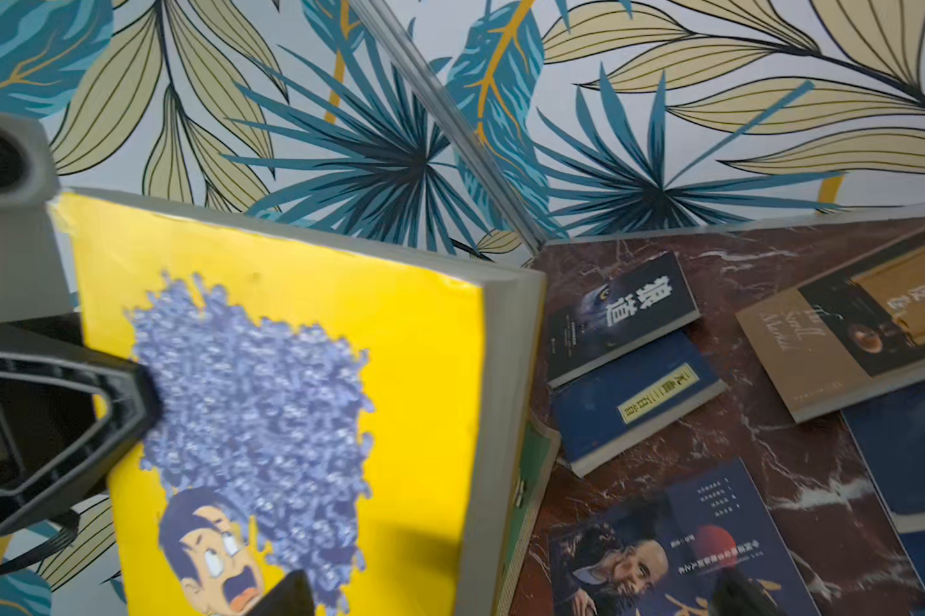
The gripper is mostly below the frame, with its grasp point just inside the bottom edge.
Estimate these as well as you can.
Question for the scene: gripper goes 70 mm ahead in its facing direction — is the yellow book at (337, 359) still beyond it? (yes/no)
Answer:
No
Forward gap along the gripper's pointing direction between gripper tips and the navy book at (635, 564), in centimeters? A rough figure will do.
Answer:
21
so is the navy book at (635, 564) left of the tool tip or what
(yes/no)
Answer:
No
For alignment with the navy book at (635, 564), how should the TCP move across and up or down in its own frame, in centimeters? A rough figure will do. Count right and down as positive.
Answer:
[12, 26]
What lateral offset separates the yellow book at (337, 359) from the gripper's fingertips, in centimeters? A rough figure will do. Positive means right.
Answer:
-4
